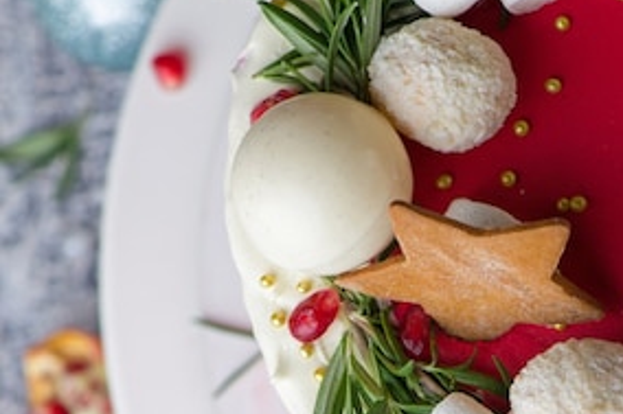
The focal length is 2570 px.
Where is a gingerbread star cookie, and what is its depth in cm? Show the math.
Position in the image: (477, 274)
Endpoints: (345, 272), (599, 307)
Size in the image = √((599 − 345)² + (307 − 272)²) = 256 px
Real size ≈ 5.7 cm
Distance from the camera = focal length × real size / size in the image = 2570 × 5.7 / 256 = 57.2 cm
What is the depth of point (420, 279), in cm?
56.6
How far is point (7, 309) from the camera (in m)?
0.801
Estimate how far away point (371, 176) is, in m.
0.566
